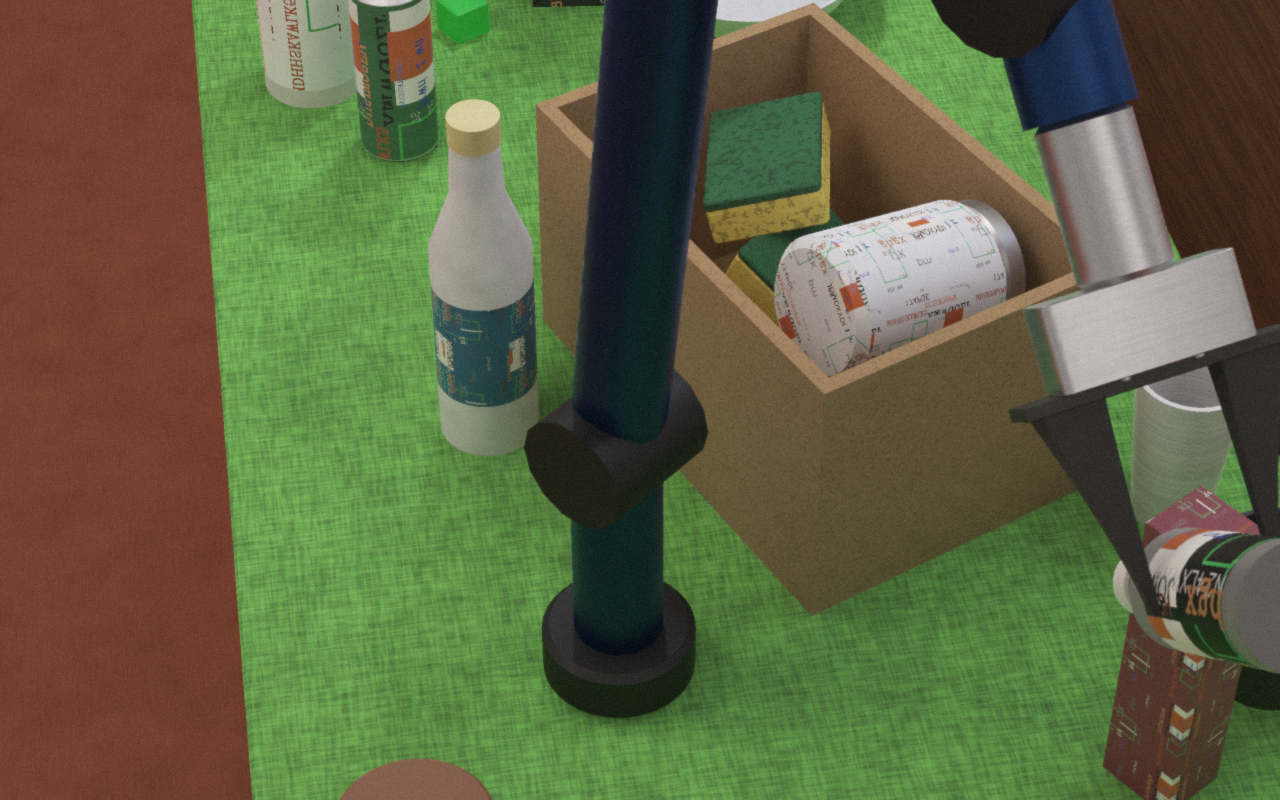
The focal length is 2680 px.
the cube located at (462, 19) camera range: 6.3 feet
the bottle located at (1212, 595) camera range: 3.5 feet
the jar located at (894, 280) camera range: 4.8 feet
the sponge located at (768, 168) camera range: 5.2 feet
